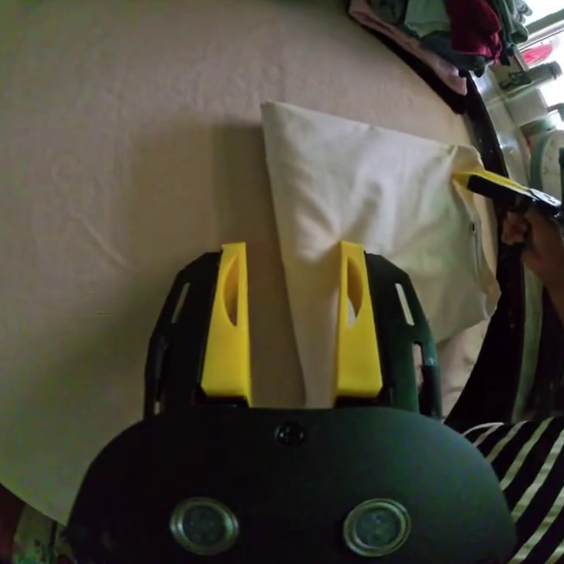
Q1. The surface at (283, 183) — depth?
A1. 0.136 m.

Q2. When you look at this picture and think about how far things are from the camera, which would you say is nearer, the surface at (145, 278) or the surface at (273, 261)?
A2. The surface at (145, 278), I think.

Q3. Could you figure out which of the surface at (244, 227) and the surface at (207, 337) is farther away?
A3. The surface at (244, 227) is deeper.

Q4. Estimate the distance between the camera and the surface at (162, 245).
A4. It's roughly 0.125 m from the lens.

